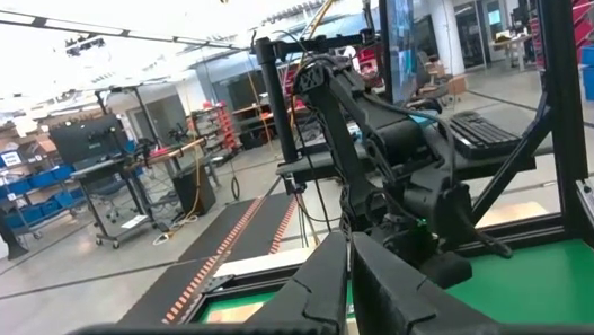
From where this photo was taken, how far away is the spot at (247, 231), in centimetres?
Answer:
336.8 cm
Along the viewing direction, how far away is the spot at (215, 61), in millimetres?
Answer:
5595 mm
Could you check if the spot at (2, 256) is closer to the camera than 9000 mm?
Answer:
yes
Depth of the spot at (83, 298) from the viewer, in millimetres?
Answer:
3064 mm
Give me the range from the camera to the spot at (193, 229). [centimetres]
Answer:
398.0 cm
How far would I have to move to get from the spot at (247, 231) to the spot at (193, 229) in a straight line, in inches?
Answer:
35.7 in
